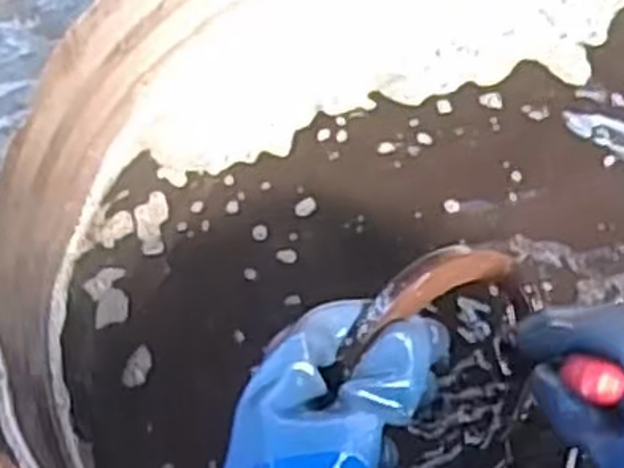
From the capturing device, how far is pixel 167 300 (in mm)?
624

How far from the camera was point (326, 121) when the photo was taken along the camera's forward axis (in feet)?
2.240

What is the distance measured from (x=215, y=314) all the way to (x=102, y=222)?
103 mm

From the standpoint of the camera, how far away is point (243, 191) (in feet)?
2.161

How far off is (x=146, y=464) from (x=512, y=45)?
37.6cm

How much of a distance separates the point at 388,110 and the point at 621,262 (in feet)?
0.617

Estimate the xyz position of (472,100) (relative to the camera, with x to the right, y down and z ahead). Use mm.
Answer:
(109, -89, 678)

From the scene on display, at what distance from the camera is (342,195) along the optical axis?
65.0 cm

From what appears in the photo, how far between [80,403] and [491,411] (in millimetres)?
243

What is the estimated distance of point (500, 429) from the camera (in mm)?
560

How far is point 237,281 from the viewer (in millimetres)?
624

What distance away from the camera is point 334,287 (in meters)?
0.617

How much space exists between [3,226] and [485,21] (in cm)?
35.7

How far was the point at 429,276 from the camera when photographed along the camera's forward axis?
18.58 inches

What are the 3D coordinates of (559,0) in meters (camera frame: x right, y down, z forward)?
(0.176, -0.164, 0.712)

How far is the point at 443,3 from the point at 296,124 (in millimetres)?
140

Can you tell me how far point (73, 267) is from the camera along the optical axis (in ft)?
2.088

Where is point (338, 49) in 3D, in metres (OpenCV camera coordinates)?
(0.020, -0.127, 0.705)
